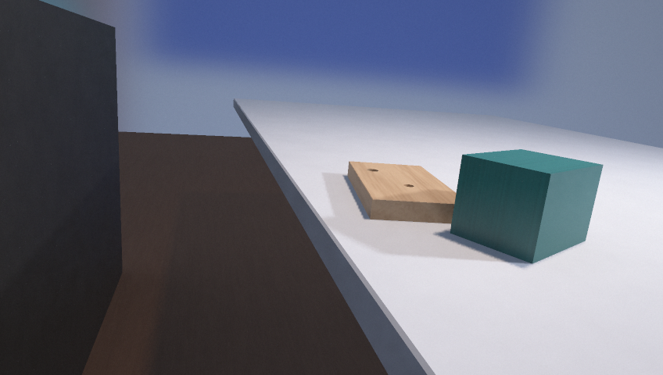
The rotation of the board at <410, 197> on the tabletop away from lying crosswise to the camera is 85°.
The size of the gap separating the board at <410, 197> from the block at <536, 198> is 0.5 centimetres.
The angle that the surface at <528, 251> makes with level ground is 90°.
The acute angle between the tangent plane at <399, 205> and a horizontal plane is 90°.
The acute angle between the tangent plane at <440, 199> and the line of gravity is 89°.
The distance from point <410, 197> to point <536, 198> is 10.8 centimetres.
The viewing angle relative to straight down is 76°.
